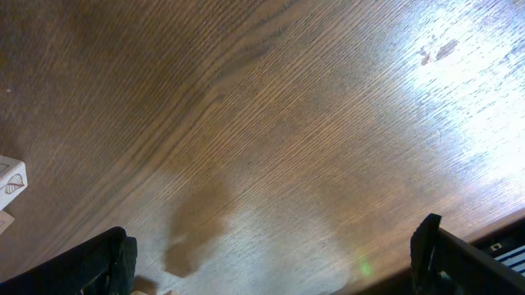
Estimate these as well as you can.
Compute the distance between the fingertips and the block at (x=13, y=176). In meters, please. Distance from the claw tips to the block at (x=13, y=176) is estimated at 0.232 meters.
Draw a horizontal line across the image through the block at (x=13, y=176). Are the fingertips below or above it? In the image, the fingertips are below the block at (x=13, y=176).
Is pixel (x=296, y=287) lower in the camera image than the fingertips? Yes.
